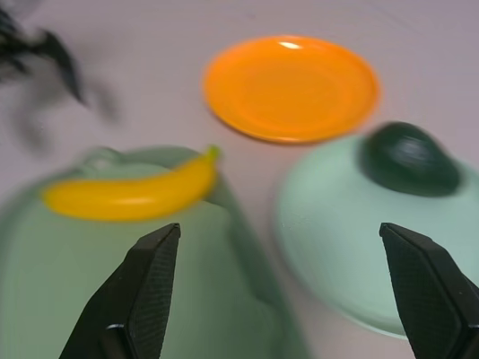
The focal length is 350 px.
Suppose the photo fades out column by column, beginning on the right. Is the dark green avocado gone before the middle of the picture?
Answer:
yes
A person stands in front of the camera, facing it. Which of their hands, left or right, is farther from the banana?
Answer:
left
